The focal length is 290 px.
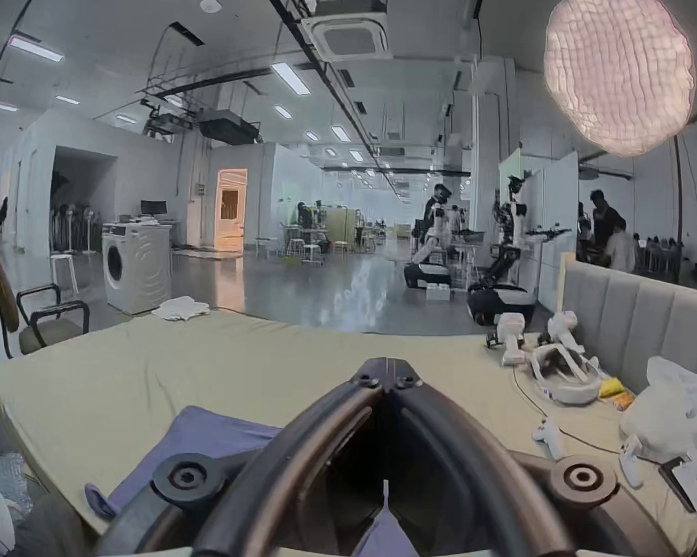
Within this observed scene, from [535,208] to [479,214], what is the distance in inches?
97.07

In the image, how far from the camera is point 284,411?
2.286 ft

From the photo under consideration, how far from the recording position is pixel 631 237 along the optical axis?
6.956 ft

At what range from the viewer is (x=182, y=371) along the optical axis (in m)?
0.810

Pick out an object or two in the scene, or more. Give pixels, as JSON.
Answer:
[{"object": "white bag", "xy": [666, 407]}, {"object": "cable", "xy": [594, 446]}]

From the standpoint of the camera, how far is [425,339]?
1215mm

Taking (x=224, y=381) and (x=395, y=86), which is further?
(x=395, y=86)

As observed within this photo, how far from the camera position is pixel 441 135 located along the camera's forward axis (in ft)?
24.201

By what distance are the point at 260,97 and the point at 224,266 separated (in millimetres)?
5339

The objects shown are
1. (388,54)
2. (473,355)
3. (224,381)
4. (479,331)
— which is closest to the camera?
(224,381)

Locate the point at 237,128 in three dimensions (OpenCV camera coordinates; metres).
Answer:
(-2.970, -3.710, 6.345)

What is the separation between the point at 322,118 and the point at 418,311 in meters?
6.714

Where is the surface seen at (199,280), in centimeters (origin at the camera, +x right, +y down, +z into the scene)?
(-235.7, 8.7, 419.3)

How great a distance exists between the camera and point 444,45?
4.636 metres

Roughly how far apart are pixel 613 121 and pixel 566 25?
0.519 meters

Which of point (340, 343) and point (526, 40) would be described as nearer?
point (340, 343)

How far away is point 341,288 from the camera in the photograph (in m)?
4.317

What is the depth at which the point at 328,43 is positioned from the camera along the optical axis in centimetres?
279.5
